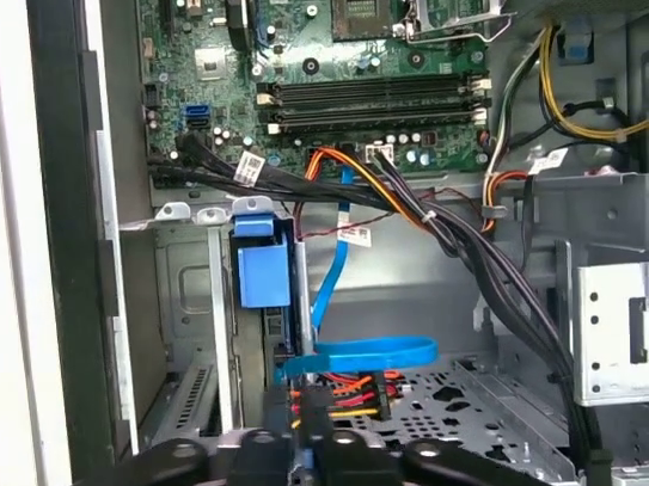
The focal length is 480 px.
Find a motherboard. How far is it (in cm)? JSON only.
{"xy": [279, 57], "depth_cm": 33.9}
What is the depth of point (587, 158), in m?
0.35
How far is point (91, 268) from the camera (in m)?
0.19
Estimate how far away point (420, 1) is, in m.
0.33
